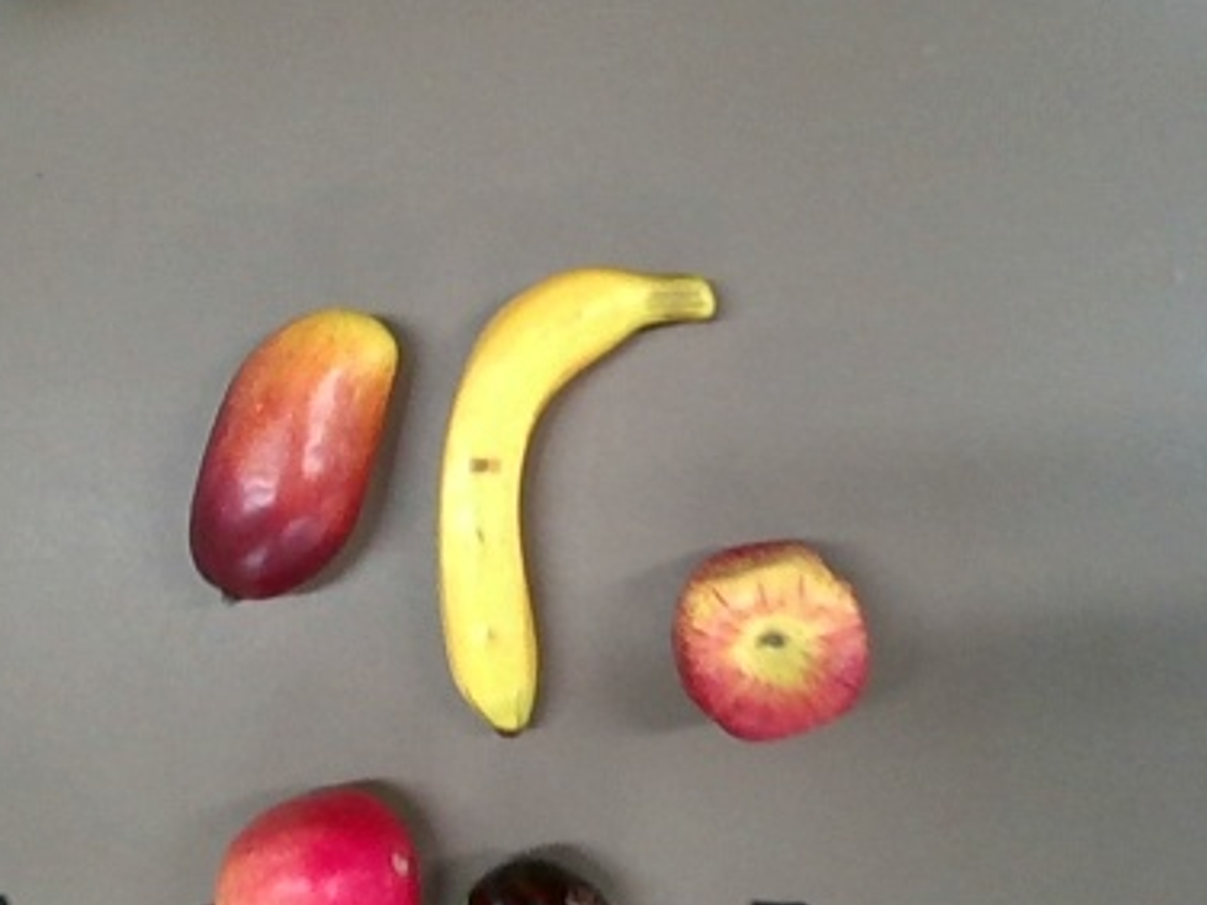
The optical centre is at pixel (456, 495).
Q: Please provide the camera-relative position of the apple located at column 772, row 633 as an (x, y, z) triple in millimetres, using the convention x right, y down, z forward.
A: (110, 48, 434)
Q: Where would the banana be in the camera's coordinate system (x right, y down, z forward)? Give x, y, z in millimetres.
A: (43, -68, 479)
